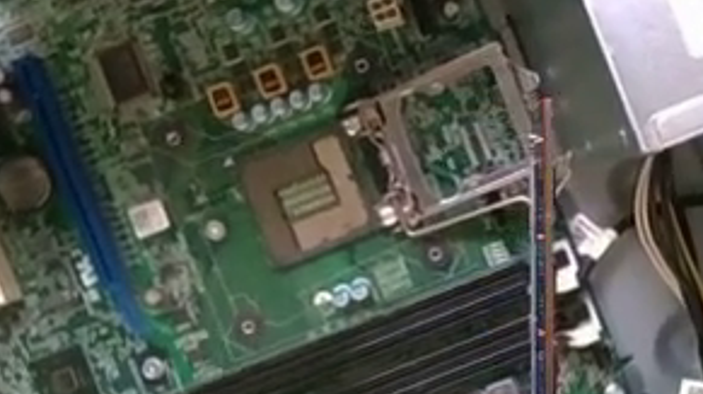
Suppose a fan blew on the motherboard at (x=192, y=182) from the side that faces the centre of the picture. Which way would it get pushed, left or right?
left

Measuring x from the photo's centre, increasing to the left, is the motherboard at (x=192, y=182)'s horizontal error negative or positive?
positive

